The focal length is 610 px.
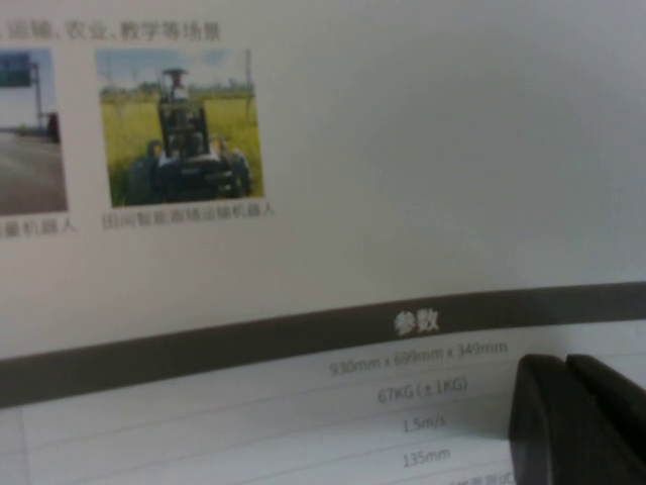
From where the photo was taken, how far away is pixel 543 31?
0.113 meters

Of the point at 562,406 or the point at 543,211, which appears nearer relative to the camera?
the point at 562,406

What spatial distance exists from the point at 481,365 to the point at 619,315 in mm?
38

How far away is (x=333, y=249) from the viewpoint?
11.6 cm

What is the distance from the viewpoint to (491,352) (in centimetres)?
13.7

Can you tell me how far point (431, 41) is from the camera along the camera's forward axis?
0.106 metres

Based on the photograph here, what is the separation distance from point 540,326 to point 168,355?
84 millimetres

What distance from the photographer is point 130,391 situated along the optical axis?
107mm

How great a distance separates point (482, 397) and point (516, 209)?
0.042 m

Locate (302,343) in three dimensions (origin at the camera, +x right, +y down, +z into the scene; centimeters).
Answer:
(-0.3, 1.8, 11.5)

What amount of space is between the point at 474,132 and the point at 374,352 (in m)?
0.051

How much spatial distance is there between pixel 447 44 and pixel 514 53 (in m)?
0.014

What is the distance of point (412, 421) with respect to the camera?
0.422ft

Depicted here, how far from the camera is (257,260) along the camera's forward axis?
112 millimetres

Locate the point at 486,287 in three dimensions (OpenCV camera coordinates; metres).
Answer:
(0.038, 0.008, 0.137)

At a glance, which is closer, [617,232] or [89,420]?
[89,420]

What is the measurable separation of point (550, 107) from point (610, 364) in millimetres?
62

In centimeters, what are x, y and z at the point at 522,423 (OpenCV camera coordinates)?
(3.5, 3.0, 10.7)

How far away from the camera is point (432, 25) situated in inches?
4.16

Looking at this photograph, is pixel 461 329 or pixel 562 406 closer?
pixel 562 406

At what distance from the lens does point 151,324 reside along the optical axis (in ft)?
0.354
